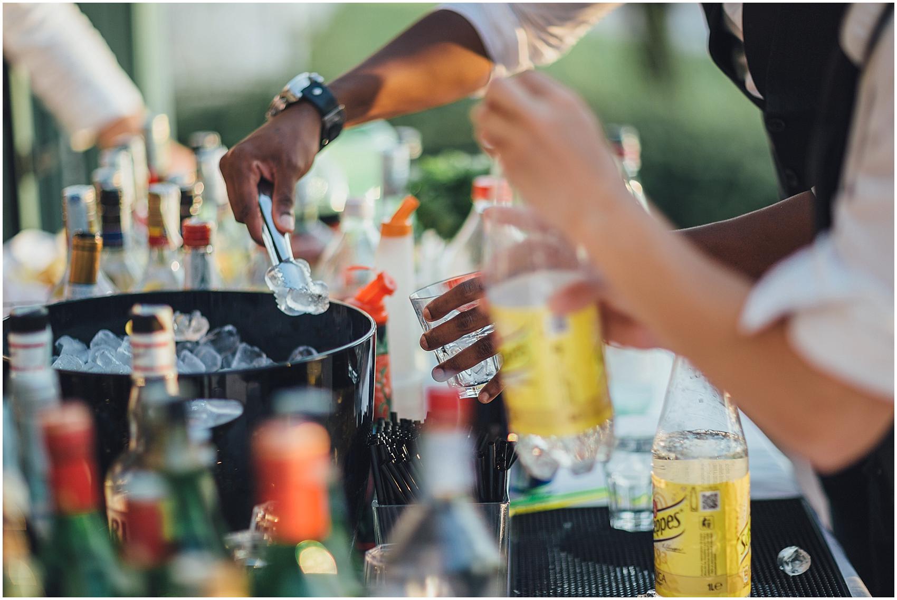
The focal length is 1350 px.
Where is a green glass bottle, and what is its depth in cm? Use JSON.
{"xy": [78, 513], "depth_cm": 102.5}
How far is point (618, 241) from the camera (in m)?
0.892
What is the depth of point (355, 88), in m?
1.529
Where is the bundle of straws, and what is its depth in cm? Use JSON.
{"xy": [409, 468], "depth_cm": 115.5}
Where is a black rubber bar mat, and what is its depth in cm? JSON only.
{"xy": [631, 558], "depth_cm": 126.9}
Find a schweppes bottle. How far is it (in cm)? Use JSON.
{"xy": [699, 492], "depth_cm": 111.2}
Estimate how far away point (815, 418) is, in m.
0.881
